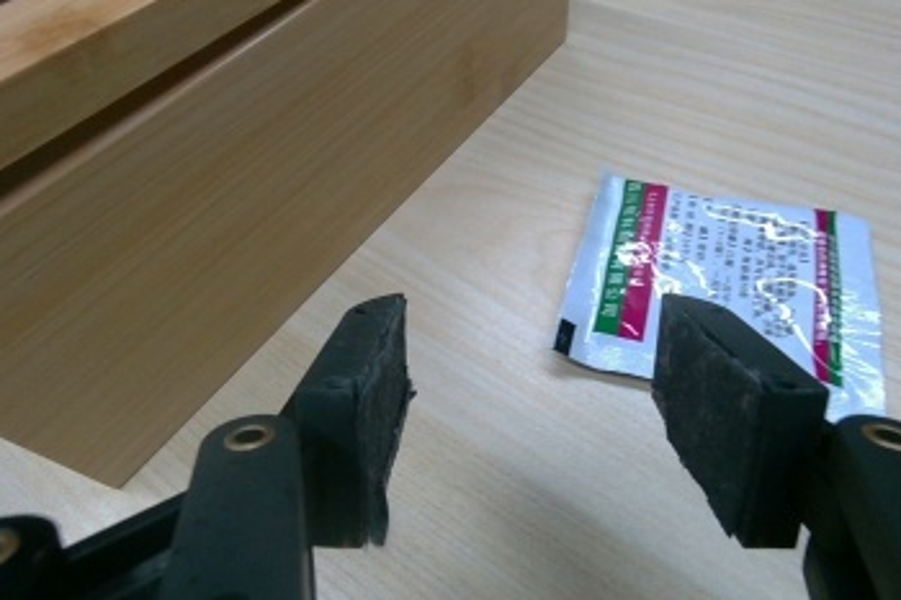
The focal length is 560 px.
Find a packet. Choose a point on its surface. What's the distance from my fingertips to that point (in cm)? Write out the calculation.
Where the fingertips would meet: at (527, 330), depth ≈ 11.2 cm
Packet: at (758, 256), depth ≈ 16.4 cm
Ahead = object depth - fingertip depth = 16.4 - 11.2 = 5.2 cm
Right of the fingertips ≈ 7.2 cm
Down from the fingertips ≈ -1.9 cm
Straight-line distance = √(ahead² + right² + down²) = √(5.2² + 7.2² + (-1.9)²) = 9.1 cm
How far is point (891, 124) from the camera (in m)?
0.198
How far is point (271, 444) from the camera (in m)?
0.065
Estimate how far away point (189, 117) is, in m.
0.113
